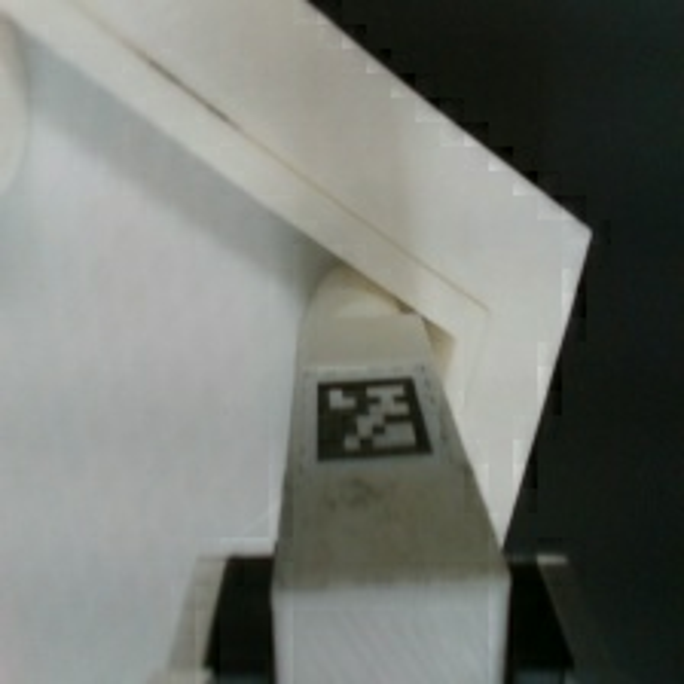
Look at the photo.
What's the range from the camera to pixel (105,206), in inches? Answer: About 5.5 inches.
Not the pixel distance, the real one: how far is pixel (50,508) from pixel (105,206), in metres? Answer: Approximately 0.058 metres.
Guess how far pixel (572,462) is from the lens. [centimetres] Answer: It's roughly 16.4 centimetres from the lens.
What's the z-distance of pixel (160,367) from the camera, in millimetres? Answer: That's 148 millimetres.
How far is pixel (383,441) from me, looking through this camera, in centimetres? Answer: That's 7.7 centimetres.
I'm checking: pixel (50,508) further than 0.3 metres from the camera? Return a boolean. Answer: False
